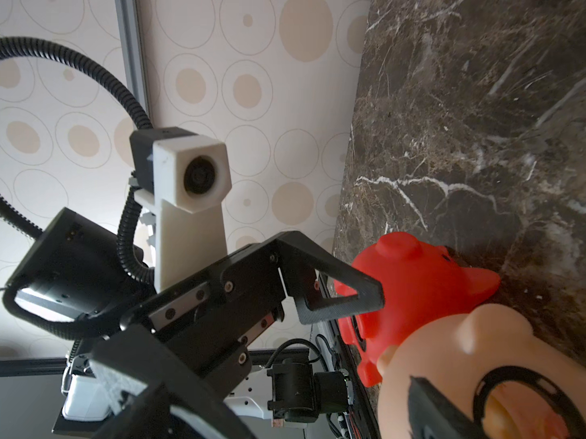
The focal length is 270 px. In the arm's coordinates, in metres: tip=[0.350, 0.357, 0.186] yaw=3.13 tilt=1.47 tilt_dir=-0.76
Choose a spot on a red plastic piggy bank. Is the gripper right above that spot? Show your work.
Red plastic piggy bank: pixel (431, 290)
Where the gripper would land: (290, 393)
Offset right in the picture ≈ -0.080 m (as if seen from straight overhead; perspective puts the point's pixel right of the landing spot)
Offset up in the picture ≈ 0.044 m
Picture right, in the arm's axes = (cos(yaw), sin(yaw)) = (cos(3.13), sin(3.13)) = (-1.000, 0.012)
Picture up, in the arm's axes = (-sin(yaw), cos(yaw)) = (-0.012, -1.000)
Move = offset right * picture right + offset up * picture up = -0.080 * (-1.000, 0.012) + 0.044 * (-0.012, -1.000) = (0.079, -0.045) m
Target = tip + move = (0.350, 0.357) + (0.079, -0.045) = (0.429, 0.312) m
Distance to move = sqrt(0.079^2 + (-0.045)^2) = 0.091 m
Lined up (within 0.02 m)? 0.091 >= 0.02, so no
